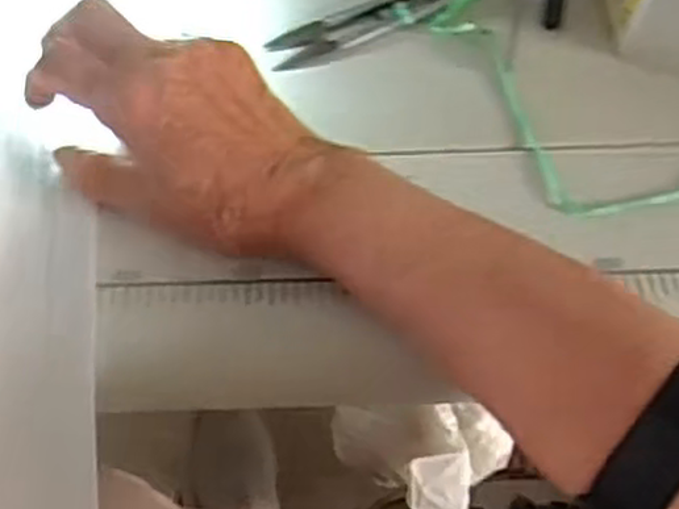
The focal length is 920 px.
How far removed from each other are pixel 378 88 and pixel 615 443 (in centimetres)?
20.8

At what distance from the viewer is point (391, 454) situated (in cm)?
55.6

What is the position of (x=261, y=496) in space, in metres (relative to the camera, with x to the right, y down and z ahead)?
(-0.077, 0.236, 0.878)

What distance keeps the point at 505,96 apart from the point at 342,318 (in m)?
0.139

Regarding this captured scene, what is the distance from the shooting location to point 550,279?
325mm

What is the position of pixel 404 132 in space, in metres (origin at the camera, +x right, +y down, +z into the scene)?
(0.028, -0.056, 0.432)

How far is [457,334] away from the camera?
32.5cm

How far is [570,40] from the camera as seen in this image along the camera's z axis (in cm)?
45.9

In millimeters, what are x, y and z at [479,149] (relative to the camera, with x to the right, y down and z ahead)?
(61, -47, 426)

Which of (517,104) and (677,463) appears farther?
(517,104)

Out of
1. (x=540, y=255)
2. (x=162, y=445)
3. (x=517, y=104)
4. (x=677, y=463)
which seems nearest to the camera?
(x=677, y=463)

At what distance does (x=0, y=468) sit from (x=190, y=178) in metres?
0.130

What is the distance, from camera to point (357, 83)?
17.43 inches

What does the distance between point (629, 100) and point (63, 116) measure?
0.258 m

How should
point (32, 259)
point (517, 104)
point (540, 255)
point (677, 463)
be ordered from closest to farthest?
point (677, 463), point (540, 255), point (32, 259), point (517, 104)

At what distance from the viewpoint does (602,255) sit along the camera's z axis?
1.291 feet

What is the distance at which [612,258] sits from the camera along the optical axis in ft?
1.296

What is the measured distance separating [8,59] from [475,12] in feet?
0.734

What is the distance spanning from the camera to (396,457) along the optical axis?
55.5 cm

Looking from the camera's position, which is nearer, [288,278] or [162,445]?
[288,278]

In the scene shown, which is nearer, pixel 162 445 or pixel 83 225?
pixel 83 225

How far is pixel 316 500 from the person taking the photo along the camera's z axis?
37.87 inches

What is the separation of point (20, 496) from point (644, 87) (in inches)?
13.02
